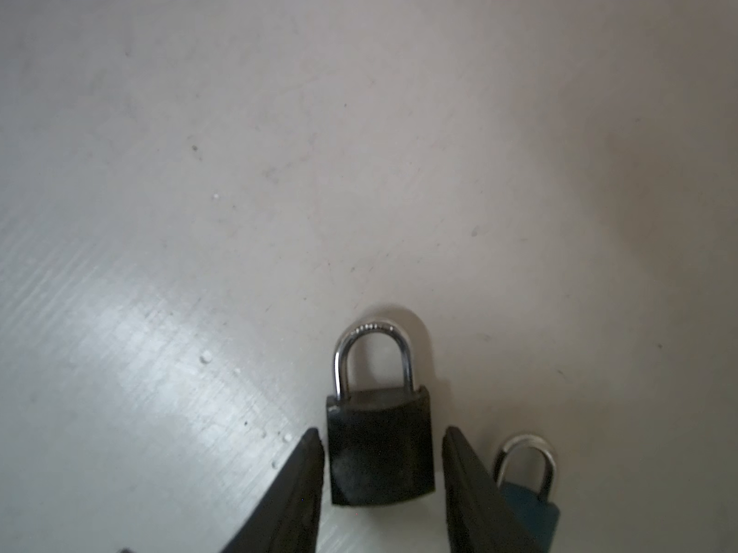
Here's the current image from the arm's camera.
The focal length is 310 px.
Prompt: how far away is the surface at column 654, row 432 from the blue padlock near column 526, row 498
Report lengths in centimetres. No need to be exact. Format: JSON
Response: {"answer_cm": 5}

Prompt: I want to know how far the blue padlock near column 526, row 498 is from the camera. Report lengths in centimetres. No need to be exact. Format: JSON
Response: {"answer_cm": 10}

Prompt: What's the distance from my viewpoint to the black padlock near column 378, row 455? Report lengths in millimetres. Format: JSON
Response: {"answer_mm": 93}

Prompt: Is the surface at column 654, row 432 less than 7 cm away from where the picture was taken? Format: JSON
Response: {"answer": false}

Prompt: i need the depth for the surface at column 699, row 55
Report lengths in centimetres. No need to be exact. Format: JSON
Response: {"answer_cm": 10}

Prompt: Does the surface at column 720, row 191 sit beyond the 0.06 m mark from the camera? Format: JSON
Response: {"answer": true}

